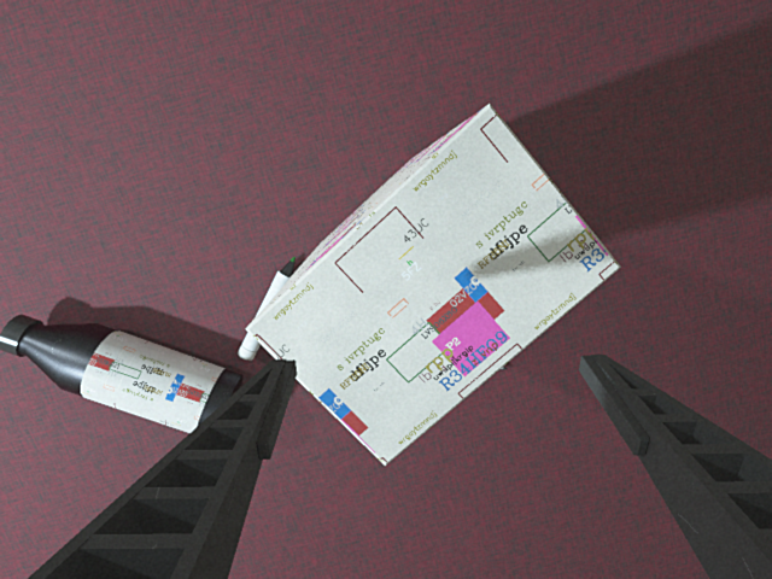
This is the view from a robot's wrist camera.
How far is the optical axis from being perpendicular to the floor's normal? ~78 degrees
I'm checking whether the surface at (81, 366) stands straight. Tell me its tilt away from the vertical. ~75 degrees
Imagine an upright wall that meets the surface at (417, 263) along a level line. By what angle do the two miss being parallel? ~90 degrees
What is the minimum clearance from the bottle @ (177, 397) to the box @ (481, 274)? ~11.8 cm
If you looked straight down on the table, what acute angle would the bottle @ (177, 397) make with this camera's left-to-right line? ~22 degrees
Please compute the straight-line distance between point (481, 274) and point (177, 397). ~29.1 cm
